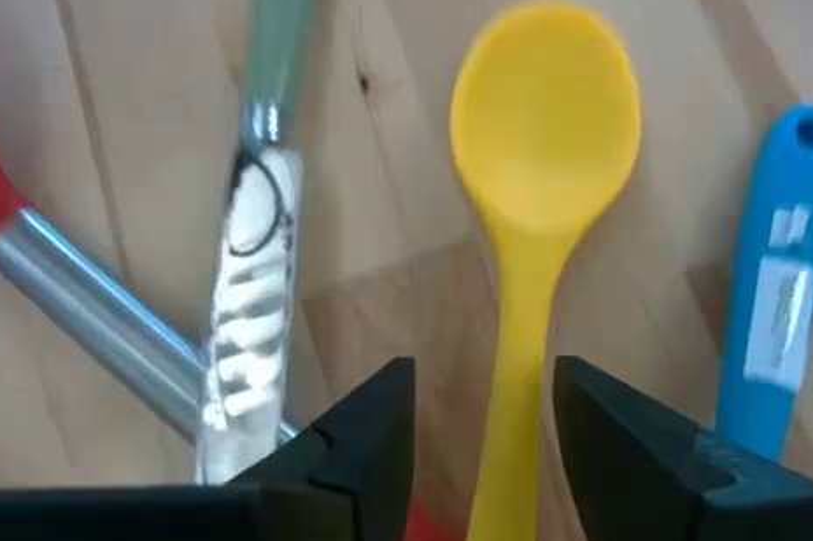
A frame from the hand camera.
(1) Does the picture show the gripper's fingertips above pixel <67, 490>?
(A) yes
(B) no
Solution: (A)
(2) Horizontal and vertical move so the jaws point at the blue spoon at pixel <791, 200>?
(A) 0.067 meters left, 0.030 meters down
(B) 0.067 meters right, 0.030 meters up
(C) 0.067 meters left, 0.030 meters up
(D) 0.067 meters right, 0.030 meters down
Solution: (B)
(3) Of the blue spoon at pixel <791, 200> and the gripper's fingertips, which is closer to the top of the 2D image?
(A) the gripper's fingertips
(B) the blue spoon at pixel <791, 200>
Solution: (B)
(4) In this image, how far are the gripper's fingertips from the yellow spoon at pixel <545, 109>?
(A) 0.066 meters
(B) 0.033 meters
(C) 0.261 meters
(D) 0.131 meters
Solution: (A)
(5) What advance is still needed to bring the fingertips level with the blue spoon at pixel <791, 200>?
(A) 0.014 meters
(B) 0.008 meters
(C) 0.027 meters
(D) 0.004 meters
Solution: (C)
